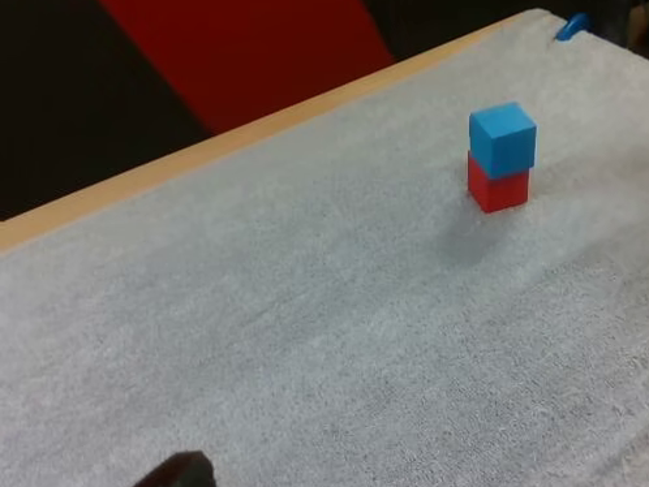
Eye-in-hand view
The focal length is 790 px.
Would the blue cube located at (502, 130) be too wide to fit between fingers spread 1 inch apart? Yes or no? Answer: yes
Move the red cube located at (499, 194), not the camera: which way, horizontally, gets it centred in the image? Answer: left
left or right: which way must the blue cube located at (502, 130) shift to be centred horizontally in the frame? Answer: left
